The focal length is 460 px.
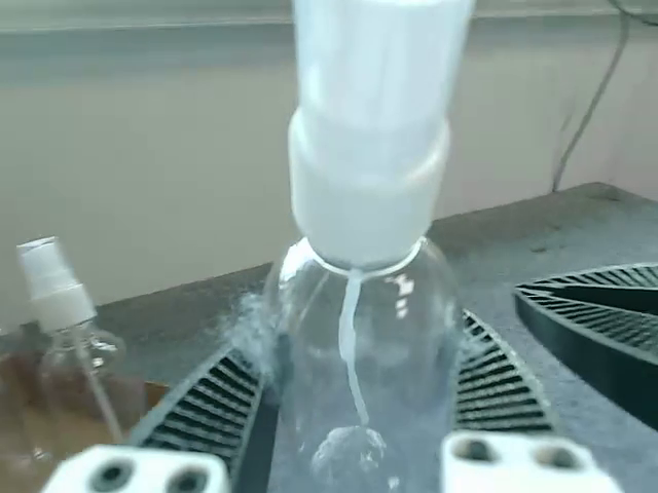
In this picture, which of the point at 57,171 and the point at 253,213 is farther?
the point at 253,213

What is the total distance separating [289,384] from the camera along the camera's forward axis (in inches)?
4.06

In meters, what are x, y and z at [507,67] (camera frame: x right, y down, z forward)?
(0.212, -0.211, 0.555)

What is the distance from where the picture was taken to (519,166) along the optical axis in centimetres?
61.0

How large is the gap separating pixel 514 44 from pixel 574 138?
0.564 feet

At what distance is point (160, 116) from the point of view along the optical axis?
1.375 ft

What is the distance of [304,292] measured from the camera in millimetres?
99

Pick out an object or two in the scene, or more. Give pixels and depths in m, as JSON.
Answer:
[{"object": "thin tube", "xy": [350, 340], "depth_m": 0.096}]

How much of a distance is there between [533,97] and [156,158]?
0.455m

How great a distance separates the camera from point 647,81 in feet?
2.166

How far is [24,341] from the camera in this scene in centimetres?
40.5

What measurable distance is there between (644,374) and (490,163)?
509mm

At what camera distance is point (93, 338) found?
0.223m

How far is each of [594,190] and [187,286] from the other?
21.59 inches

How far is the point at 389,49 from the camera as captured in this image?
62 millimetres

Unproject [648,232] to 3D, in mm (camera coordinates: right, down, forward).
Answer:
(346, -13, 504)

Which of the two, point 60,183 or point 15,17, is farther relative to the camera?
point 60,183

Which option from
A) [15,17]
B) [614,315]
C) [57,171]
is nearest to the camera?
[614,315]
